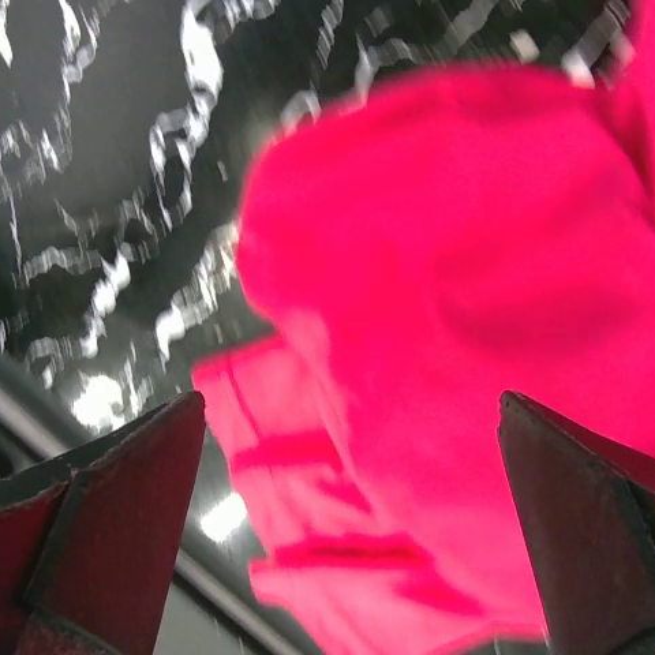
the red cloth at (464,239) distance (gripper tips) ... 6.8 centimetres
